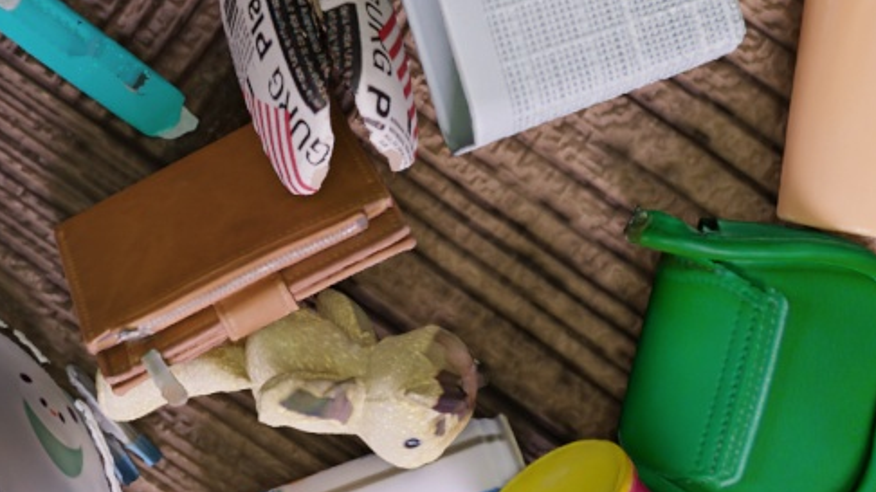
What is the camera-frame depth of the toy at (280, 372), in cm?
66.2
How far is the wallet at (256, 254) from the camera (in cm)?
65.0
